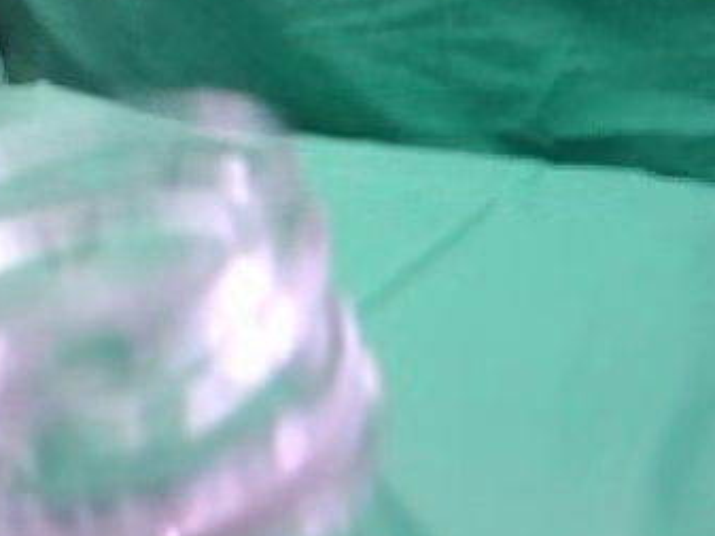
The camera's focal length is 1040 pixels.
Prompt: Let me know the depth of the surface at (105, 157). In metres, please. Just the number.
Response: 0.615

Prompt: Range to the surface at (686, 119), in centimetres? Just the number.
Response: 49.6

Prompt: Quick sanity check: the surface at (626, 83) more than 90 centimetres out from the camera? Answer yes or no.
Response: No.

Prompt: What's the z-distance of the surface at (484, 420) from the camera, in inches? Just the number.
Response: 13.7

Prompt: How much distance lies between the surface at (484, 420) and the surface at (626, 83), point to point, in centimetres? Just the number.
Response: 23.2

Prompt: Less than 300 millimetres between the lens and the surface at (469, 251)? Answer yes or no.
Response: No.

